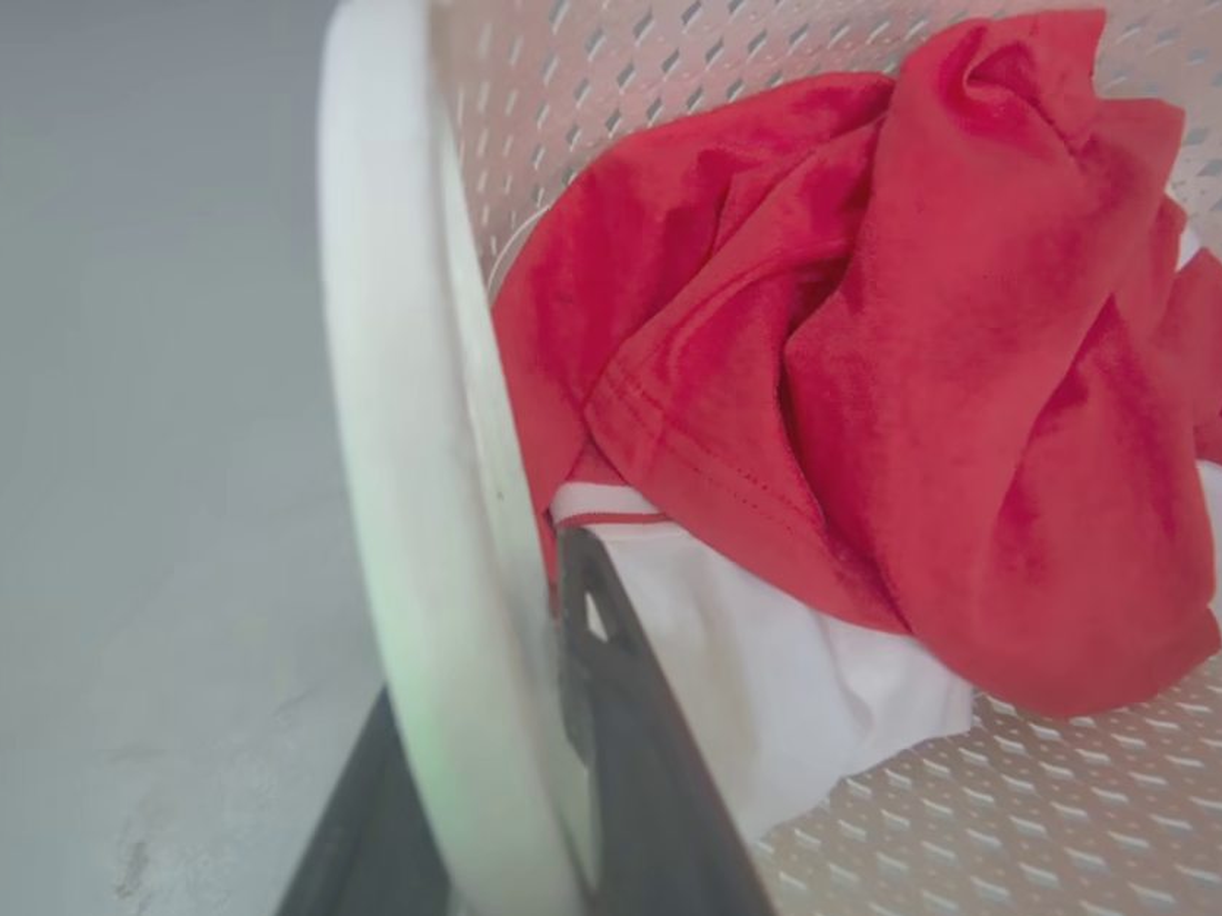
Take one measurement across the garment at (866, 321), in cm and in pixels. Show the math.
True size ≈ 16.1 cm
Endpoints: (807, 81), (954, 671)
Size in the image = √((954 − 807)² + (671 − 81)²) = 608 px
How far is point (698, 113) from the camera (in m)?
0.198
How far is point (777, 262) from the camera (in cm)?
17.4
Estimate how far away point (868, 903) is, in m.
0.160
